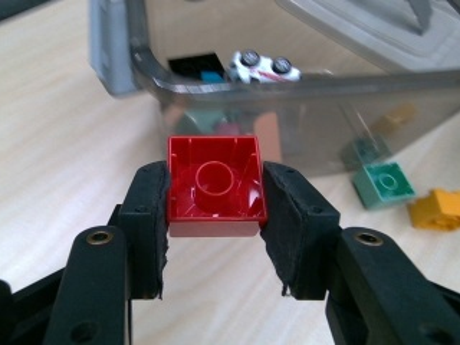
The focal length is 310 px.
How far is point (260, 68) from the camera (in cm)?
27.0
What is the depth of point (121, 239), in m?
0.069
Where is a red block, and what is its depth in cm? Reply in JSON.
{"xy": [206, 210], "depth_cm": 9.8}
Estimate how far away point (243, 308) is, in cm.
21.4
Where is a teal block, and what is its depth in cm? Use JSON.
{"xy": [383, 186], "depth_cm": 24.8}
